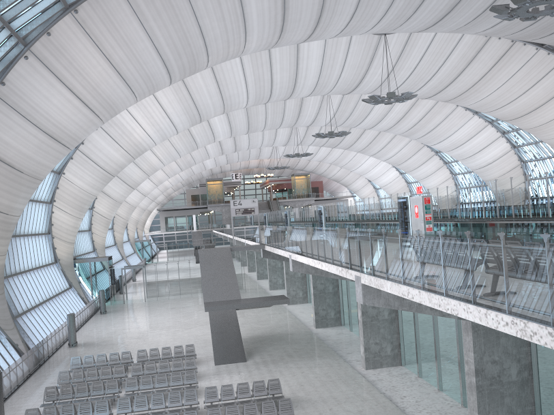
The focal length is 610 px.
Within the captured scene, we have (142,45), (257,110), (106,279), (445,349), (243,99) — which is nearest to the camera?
(445,349)

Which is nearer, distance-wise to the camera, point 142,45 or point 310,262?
point 310,262

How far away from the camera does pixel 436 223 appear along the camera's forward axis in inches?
838

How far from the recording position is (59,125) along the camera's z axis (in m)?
28.4

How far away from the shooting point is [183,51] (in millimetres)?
29127

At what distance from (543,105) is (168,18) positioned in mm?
36807

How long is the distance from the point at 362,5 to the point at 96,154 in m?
23.5

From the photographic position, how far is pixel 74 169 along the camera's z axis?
146ft

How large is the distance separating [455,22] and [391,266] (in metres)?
26.7

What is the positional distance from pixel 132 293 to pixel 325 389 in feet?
135

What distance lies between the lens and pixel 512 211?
19.0 meters

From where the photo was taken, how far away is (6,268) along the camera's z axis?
34663 mm

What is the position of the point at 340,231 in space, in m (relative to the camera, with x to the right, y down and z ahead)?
(1.70, 0.63, 15.99)

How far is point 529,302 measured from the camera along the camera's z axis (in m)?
7.13

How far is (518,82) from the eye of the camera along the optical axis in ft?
162

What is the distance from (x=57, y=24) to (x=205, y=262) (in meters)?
12.9

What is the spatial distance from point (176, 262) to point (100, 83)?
29335 mm

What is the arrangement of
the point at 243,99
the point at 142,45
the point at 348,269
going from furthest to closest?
the point at 243,99 → the point at 142,45 → the point at 348,269

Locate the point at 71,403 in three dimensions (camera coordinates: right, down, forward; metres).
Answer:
(-6.65, 6.39, 19.91)

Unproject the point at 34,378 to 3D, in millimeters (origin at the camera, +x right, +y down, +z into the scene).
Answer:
(-10859, 7683, 27551)

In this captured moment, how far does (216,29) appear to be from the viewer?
94.4 feet

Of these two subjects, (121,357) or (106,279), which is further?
(106,279)

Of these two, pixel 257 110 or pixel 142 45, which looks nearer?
pixel 142 45
